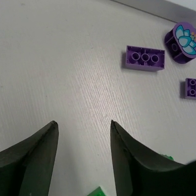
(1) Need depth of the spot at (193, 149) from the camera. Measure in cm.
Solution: Close to 32.3 centimeters.
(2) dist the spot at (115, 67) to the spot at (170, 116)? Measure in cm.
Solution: They're about 12.4 centimeters apart.
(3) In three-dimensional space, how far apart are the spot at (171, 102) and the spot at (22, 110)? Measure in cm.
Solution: Best guess: 24.5 centimeters.
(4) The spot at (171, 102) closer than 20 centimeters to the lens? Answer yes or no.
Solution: No
